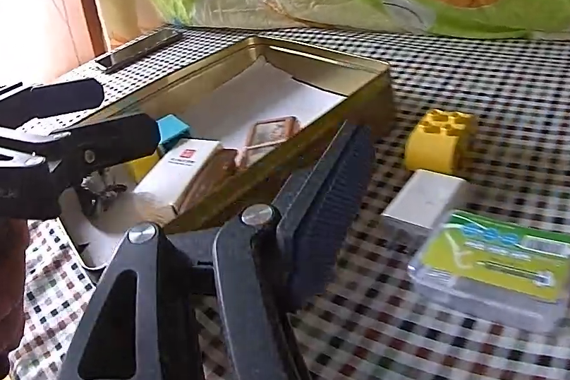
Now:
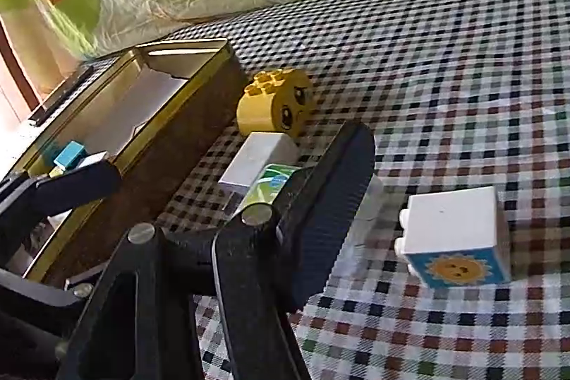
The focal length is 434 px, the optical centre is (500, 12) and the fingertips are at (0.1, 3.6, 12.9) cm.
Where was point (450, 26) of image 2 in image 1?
out of view
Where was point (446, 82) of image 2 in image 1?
out of view
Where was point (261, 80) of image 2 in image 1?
[436, 118]
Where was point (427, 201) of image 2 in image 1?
out of view
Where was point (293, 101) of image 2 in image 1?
[466, 146]
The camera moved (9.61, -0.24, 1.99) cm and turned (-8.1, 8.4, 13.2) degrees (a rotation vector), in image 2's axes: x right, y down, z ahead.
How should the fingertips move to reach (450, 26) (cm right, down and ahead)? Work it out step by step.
In image 1: out of view, so can't triangulate
Estimated depth ≈ 37.5 cm
Right of the camera = (x − centre x) × depth / focal length = (450 − 500) × 37.5 / 434 = -4.3 cm
Down from the camera = (y − centre y) × depth / focal length = (26 − 12) × 37.5 / 434 = 1.2 cm
Offset = (right, down, depth) − fingertips = (-4.3, 1.2, 37.5) − (0.1, 3.6, 12.9) = (-4.4, -2.4, 24.6) cm
Between the fingers? no
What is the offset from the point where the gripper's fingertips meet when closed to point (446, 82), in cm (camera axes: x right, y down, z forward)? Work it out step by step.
In image 1: out of view, so can't triangulate
Estimated depth ≈ 29.6 cm
Right of the camera = (x − centre x) × depth / focal length = (446 − 500) × 29.6 / 434 = -3.7 cm
Down from the camera = (y − centre y) × depth / focal length = (82 − 12) × 29.6 / 434 = 4.8 cm
Offset = (right, down, depth) − fingertips = (-3.7, 4.8, 29.6) − (0.1, 3.6, 12.9) = (-3.8, 1.2, 16.7) cm
Between the fingers? no
